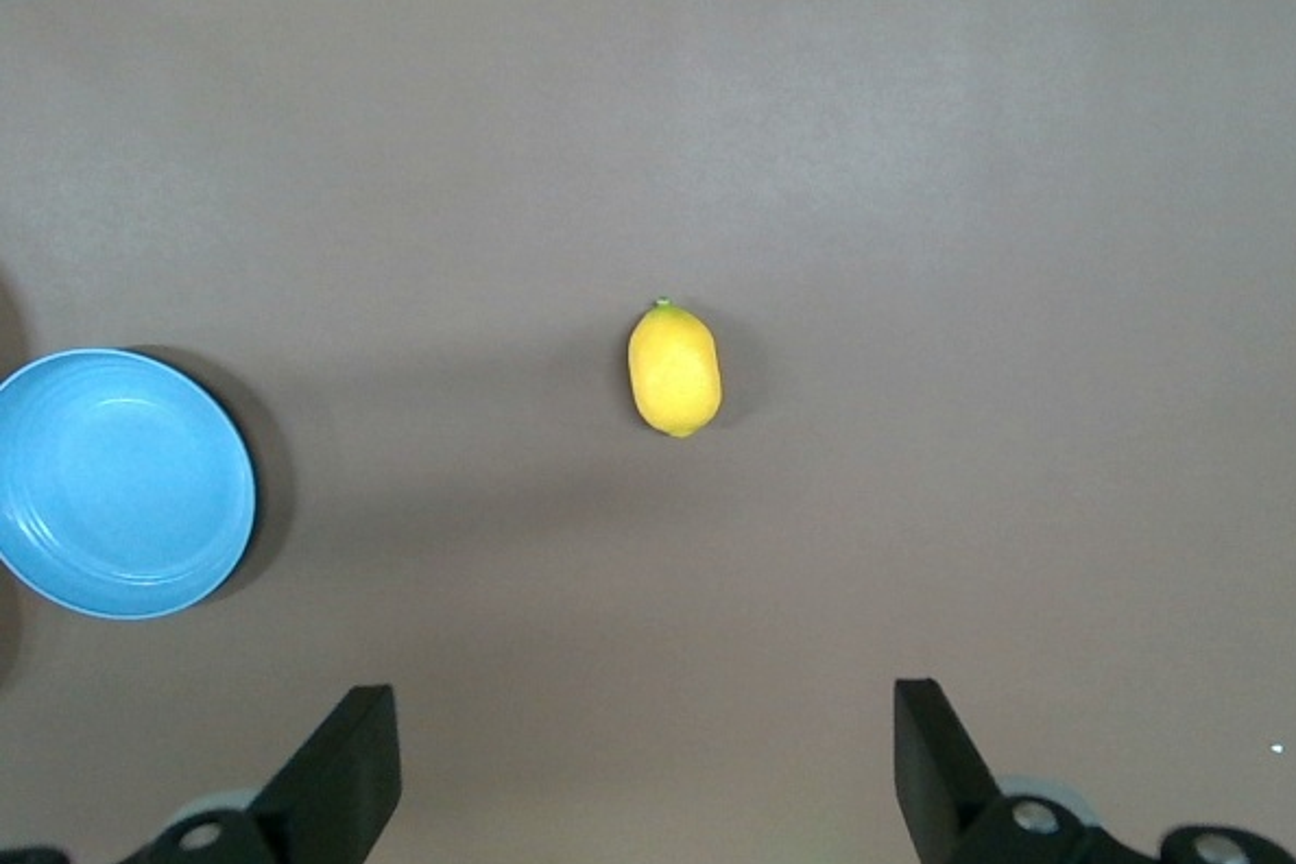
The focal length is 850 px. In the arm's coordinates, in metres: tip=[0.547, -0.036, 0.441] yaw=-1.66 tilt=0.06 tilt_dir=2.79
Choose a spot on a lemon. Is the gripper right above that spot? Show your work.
Lemon: at (677, 382)
Going straight down, the gripper lands at: (689, 378)
Offset right in the picture ≈ -0.008 m
Offset up in the picture ≈ -0.004 m
Picture right, in the arm's axes = (cos(yaw), sin(yaw)) = (cos(-1.66), sin(-1.66)) = (-0.089, -0.996)
Picture up, in the arm's axes = (-sin(yaw), cos(yaw)) = (0.996, -0.089)
Move = offset right × picture right + offset up × picture up = -0.008 × (-0.089, -0.996) + (-0.004) × (0.996, -0.089) = (-0.003, 0.008) m
Target = tip + move = (0.547, -0.036) + (-0.003, 0.008) = (0.544, -0.028) m
Distance to move = √((-0.003)² + 0.008²) = 0.009 m
Lined up (within 0.02 m)? 0.009 < 0.02, so yes
